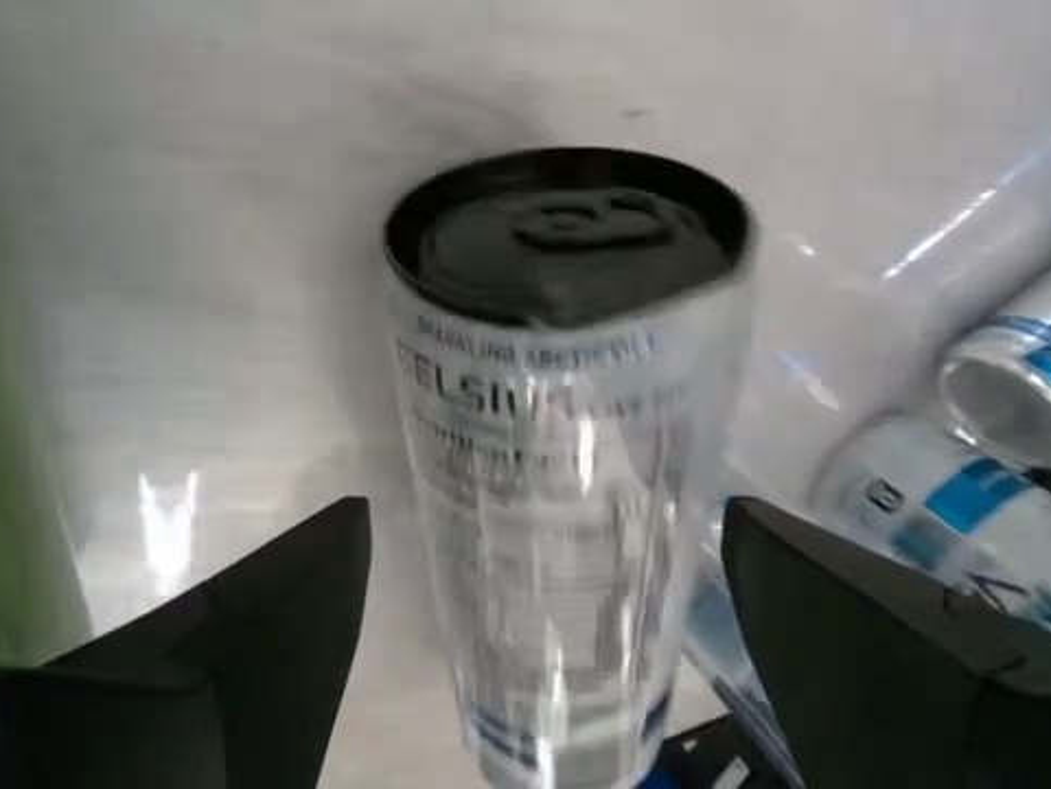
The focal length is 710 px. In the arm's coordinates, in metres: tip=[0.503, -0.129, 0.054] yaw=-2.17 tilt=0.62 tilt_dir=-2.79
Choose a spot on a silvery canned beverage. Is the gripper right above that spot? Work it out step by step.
Silvery canned beverage: at (557, 395)
Spot straight below the gripper: (542, 525)
Error right in the picture ≈ -0.001 m
Error up in the picture ≈ 0.027 m
Picture right, in the arm's axes = (cos(yaw), sin(yaw)) = (cos(-2.17), sin(-2.17)) = (-0.564, -0.826)
Picture up, in the arm's axes = (-sin(yaw), cos(yaw)) = (0.826, -0.564)
Move = error right × picture right + error up × picture up = -0.001 × (-0.564, -0.826) + 0.027 × (0.826, -0.564) = (0.023, -0.014) m
Goal = tip + move = (0.503, -0.129) + (0.023, -0.014) = (0.526, -0.143) m
Length of the move = √(0.023² + (-0.014)²) = 0.027 m
Lined up (within 0.02 m)? 0.027 ≥ 0.02, so no
